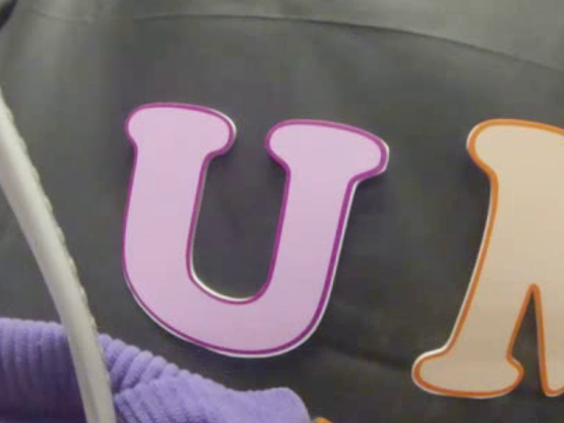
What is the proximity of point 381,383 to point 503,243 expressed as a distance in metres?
0.201

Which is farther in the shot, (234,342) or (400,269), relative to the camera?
(234,342)

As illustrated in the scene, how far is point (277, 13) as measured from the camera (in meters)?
0.471

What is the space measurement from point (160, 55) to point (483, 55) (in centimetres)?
37.0

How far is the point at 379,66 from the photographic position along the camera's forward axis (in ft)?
1.415

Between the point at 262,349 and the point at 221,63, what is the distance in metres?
0.361

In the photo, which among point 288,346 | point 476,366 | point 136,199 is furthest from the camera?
point 136,199

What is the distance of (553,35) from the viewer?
393mm

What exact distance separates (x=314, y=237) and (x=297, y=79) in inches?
7.44

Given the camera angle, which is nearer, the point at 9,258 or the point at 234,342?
the point at 234,342

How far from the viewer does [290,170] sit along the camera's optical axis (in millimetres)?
444

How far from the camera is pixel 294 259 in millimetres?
445

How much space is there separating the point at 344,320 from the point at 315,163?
0.179m

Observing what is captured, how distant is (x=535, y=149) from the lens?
1.171 ft

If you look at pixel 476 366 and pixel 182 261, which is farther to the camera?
pixel 182 261

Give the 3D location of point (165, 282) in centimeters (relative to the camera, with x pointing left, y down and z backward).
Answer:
(13.5, 9.1, -49.7)

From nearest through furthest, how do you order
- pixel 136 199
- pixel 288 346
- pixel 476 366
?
pixel 476 366 → pixel 288 346 → pixel 136 199

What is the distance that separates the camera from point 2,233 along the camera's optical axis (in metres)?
0.540

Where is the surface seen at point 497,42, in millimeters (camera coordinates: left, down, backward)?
(-227, -208, -405)

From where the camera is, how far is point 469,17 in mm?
418

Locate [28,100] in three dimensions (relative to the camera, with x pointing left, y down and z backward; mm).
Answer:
(362, -186, -548)

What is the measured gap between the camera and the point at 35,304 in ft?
1.702

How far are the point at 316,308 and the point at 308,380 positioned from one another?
0.091 m
